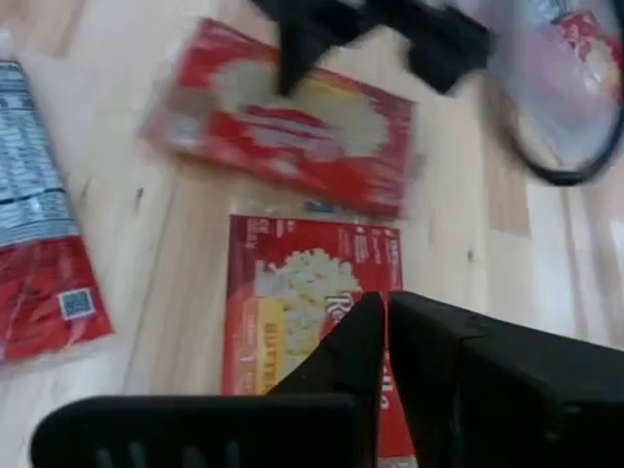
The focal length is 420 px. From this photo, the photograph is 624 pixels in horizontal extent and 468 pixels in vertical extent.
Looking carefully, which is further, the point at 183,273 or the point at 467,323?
the point at 183,273

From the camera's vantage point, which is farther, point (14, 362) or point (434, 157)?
point (434, 157)

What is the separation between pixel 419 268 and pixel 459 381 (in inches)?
9.15

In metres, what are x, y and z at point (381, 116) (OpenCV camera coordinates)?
(0.053, -0.089, 0.316)

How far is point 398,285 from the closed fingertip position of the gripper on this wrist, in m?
0.166

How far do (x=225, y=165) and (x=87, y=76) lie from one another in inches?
3.99

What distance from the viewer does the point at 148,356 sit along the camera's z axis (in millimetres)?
220

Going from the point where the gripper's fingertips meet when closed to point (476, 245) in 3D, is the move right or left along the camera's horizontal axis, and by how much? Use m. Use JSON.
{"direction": "right", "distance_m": 0.106}

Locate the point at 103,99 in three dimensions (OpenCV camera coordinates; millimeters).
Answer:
(-129, -83, 270)

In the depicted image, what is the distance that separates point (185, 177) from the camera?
10.43 inches

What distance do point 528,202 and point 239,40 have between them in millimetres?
262

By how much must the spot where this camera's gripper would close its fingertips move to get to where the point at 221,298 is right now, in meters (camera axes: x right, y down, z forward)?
(-0.069, 0.016, 0.134)

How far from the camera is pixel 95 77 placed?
0.275 metres

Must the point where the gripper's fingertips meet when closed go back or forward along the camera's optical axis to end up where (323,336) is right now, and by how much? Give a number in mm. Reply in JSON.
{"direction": "forward", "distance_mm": 132}

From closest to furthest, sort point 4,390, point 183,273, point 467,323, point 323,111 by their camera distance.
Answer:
1. point 467,323
2. point 4,390
3. point 183,273
4. point 323,111

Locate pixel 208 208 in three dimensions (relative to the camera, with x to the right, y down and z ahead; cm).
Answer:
(-6.2, -1.5, 26.2)

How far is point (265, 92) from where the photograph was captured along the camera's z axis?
0.291 meters

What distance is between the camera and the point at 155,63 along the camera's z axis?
292 mm

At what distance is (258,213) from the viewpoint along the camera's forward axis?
27.0 cm

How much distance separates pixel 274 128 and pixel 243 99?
0.028 metres

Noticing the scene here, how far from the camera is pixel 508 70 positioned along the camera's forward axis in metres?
0.371

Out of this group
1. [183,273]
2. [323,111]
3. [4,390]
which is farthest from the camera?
[323,111]

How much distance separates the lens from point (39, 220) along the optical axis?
0.753 ft

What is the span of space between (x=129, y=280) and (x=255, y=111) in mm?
133

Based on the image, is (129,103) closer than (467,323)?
No

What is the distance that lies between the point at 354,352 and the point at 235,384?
0.169 m

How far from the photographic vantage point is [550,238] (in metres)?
0.336
